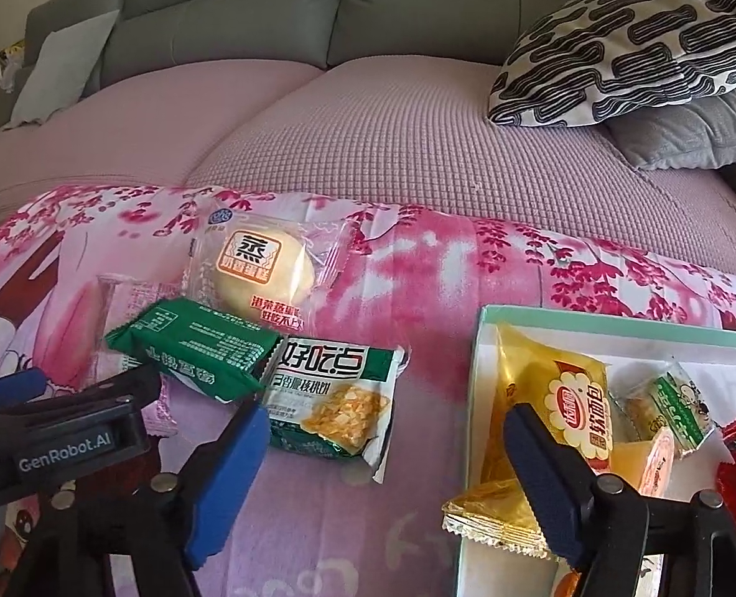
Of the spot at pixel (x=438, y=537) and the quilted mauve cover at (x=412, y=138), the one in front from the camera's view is the spot at pixel (x=438, y=537).
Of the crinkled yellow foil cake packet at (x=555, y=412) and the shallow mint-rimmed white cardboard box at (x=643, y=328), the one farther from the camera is the shallow mint-rimmed white cardboard box.
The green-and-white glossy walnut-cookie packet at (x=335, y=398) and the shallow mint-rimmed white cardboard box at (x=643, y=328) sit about 6.8 in from each other.
